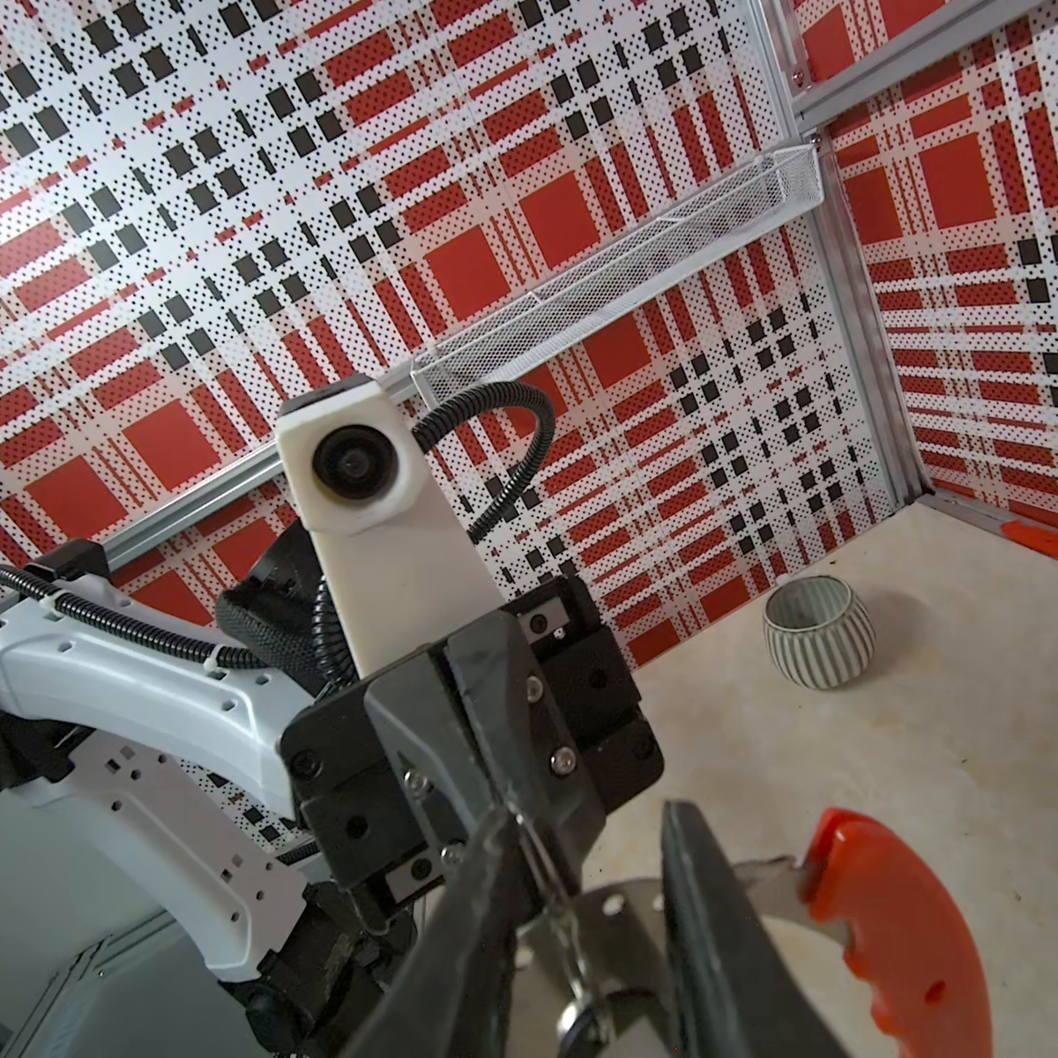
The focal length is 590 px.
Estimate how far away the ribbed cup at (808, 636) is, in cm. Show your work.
Actual size ≈ 9.4 cm
Edge pixels: (771, 655), (864, 609)
Size in pixels = sqrt((864 - 771)^2 + (655 - 609)^2) = 104 px
Depth = focal length * actual size / size in pixels = 590 * 9.4 / 104 = 53.3 cm
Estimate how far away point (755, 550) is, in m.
0.821
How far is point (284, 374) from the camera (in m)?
0.644
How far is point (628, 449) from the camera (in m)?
0.743
